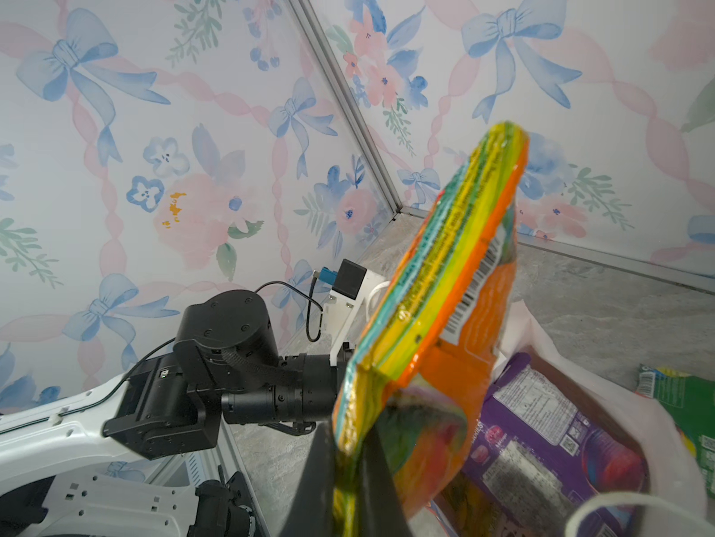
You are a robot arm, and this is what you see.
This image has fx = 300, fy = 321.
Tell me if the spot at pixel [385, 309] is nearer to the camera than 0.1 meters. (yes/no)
yes
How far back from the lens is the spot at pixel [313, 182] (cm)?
77.4
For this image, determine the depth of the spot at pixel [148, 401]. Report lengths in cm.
25.1
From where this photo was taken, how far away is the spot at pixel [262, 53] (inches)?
24.4
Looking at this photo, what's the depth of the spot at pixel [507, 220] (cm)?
8.8
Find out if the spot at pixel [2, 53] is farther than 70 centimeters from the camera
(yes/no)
no
